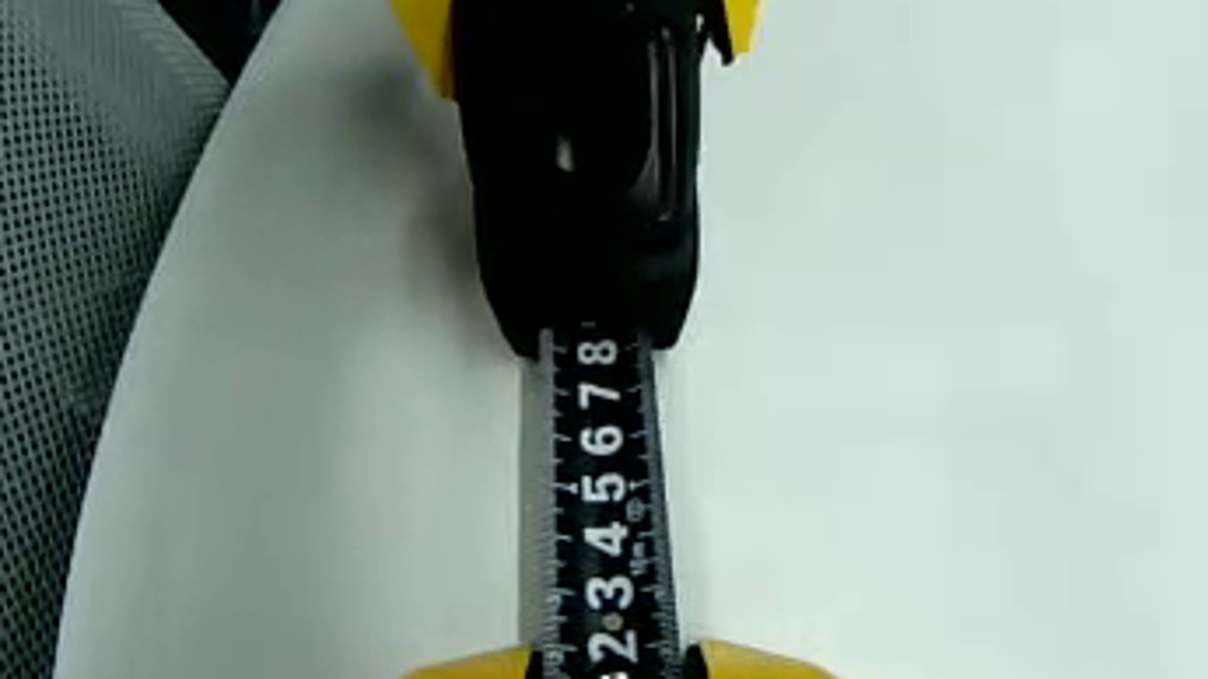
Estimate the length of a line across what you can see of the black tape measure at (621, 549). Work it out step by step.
Actual size ~ 2.2 cm
Edges: (544, 552), (670, 548)
Size in the image = sqrt((670 - 544)**2 + (552 - 548)**2) = 126 px
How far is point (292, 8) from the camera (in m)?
0.267
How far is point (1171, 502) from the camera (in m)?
0.137
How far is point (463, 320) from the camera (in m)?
0.172
